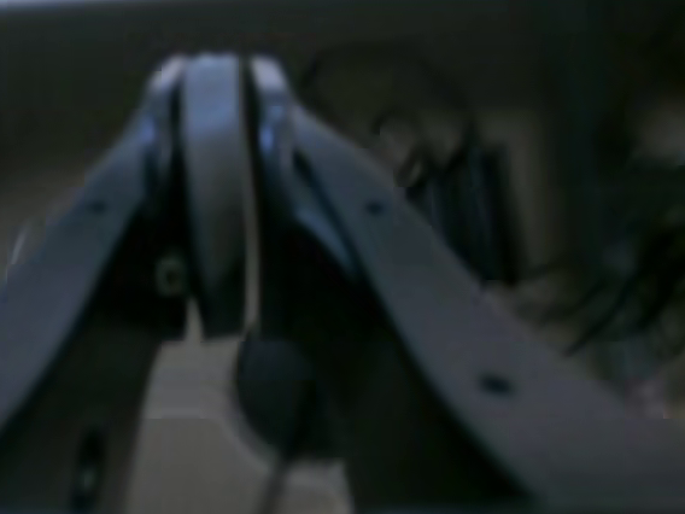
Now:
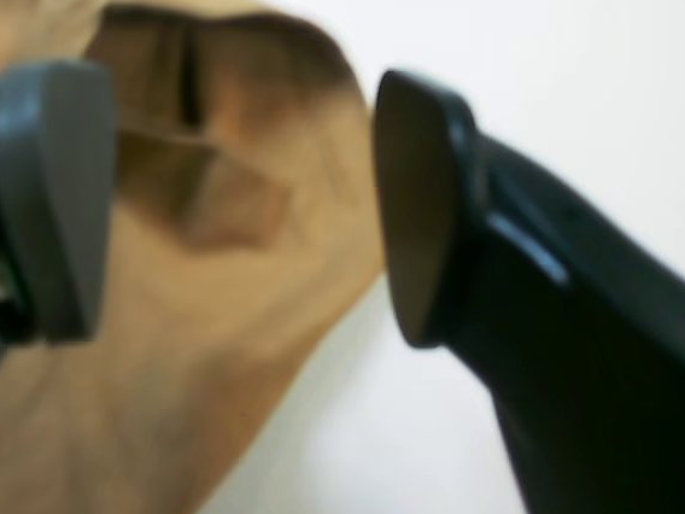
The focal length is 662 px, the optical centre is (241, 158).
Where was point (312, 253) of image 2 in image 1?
out of view
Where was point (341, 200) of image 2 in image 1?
out of view
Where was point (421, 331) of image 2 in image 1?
on the gripper
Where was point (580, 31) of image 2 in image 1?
out of view
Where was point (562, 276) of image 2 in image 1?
on the gripper
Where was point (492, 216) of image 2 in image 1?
on the gripper
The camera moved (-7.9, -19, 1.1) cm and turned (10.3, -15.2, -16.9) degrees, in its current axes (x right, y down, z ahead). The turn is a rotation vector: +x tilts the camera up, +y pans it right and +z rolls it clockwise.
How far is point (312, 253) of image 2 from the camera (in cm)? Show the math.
Match in image 1: out of view, so can't triangulate
Depth ≈ 18.8 cm
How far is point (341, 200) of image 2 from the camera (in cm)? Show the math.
Match in image 1: out of view, so can't triangulate
Depth ≈ 19.5 cm
